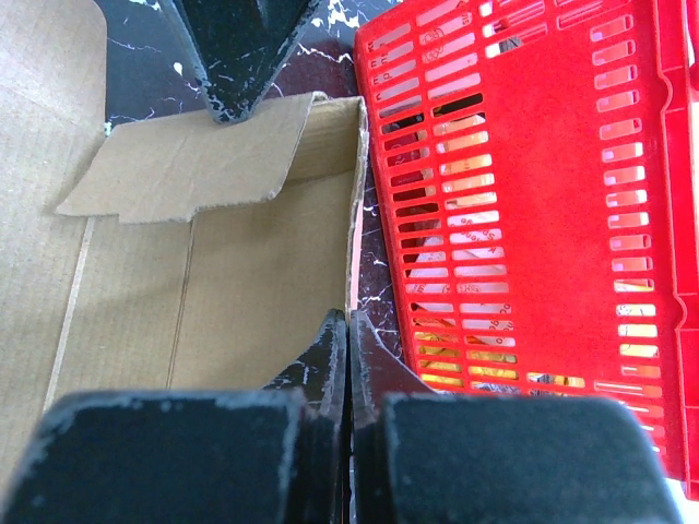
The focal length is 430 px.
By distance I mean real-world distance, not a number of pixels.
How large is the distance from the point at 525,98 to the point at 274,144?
24.7 cm

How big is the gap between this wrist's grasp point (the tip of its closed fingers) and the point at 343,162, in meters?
0.069

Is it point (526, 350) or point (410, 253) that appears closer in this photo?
point (526, 350)

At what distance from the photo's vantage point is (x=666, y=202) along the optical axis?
27.4 centimetres

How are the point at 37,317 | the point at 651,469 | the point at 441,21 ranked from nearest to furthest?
the point at 651,469 < the point at 37,317 < the point at 441,21

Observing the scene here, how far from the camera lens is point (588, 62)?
28.3cm

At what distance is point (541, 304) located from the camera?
13.31 inches

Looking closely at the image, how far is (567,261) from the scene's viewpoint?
0.320 meters

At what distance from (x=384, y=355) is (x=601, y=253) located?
0.269m

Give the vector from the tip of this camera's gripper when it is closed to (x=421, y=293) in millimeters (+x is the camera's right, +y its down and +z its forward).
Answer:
(64, 5, 247)

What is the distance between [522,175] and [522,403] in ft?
1.056

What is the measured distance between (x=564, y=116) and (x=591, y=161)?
0.037 m

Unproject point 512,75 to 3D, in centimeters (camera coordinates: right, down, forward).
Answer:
(11.6, -14.0, 31.1)

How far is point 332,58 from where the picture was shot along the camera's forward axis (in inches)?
14.06

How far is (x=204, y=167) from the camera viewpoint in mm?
137

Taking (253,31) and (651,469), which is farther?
(253,31)

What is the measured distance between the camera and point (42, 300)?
0.154 metres

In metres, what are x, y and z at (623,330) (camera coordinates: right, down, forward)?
(0.198, 0.047, 0.311)

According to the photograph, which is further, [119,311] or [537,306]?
[537,306]

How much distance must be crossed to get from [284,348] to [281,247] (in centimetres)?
4.6

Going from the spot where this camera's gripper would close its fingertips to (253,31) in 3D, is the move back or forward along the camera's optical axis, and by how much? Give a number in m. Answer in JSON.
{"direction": "back", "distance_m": 0.028}

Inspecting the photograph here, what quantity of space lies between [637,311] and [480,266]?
11.6 cm

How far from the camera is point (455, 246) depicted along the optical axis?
366 mm

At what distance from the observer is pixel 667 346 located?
11.53 inches

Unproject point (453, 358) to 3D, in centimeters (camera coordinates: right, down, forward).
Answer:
(9.1, 8.4, 39.0)

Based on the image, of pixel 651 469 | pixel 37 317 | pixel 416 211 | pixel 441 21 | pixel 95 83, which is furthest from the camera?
pixel 416 211

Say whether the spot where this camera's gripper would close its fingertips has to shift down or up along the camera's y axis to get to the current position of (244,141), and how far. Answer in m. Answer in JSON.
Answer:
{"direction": "up", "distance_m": 0.060}
